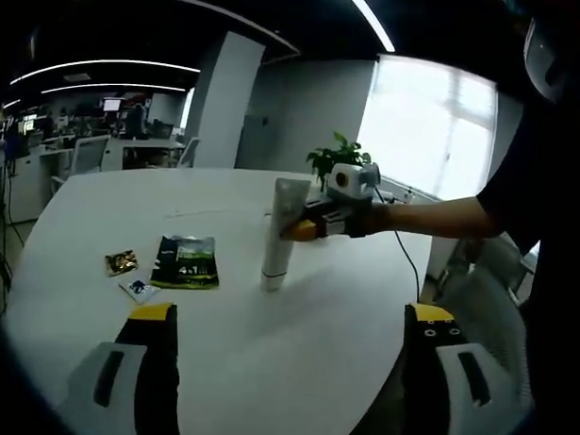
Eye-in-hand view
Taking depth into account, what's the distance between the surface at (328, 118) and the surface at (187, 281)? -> 2.93 m
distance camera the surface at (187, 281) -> 0.28 m
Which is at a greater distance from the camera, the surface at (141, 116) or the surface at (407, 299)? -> The surface at (141, 116)
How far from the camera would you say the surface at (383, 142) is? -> 2.25 m
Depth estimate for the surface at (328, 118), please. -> 2.65 m
